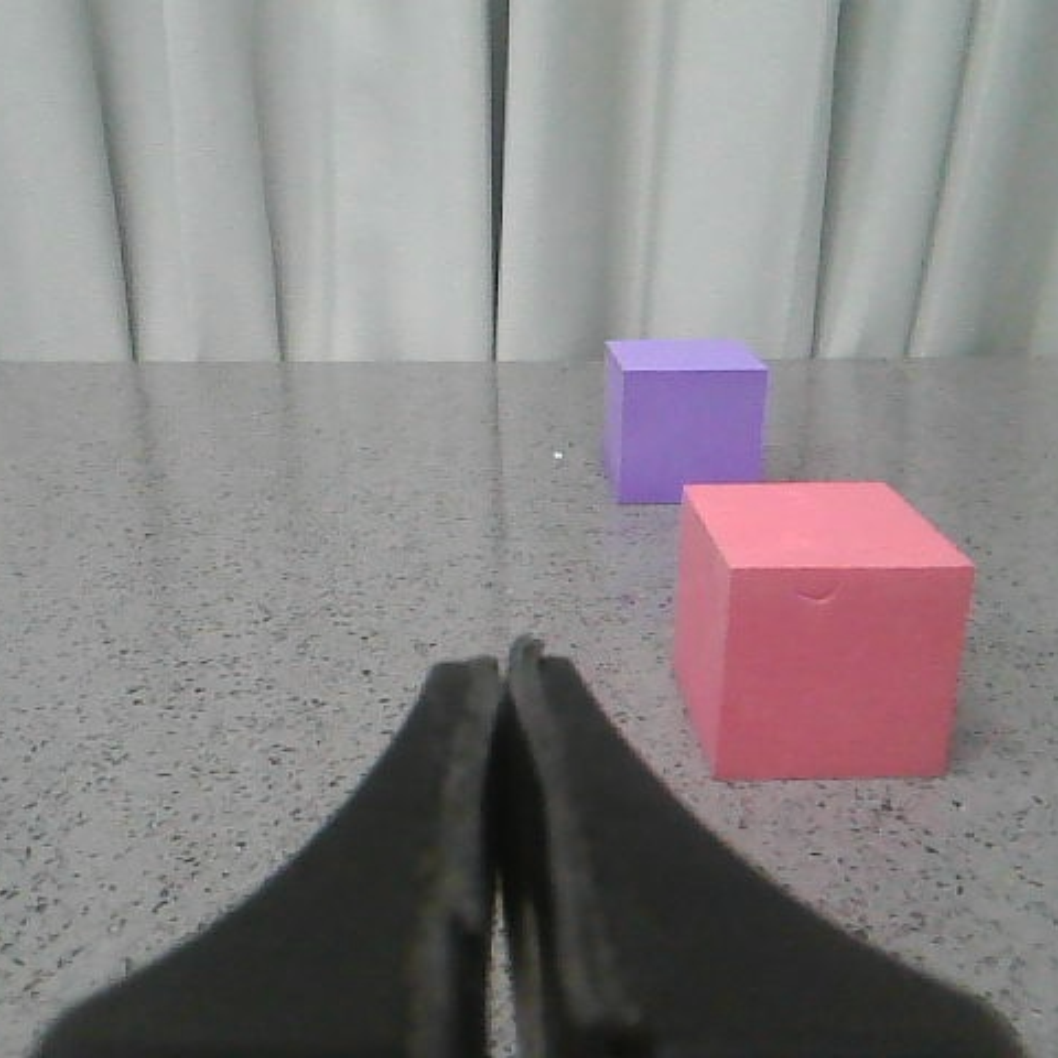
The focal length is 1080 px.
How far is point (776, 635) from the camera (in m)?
0.27
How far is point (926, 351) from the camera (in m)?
0.72
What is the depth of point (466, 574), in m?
0.40
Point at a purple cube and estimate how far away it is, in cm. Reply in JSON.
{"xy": [686, 397], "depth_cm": 45.4}
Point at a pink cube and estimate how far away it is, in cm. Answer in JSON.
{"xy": [823, 596], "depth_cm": 26.4}
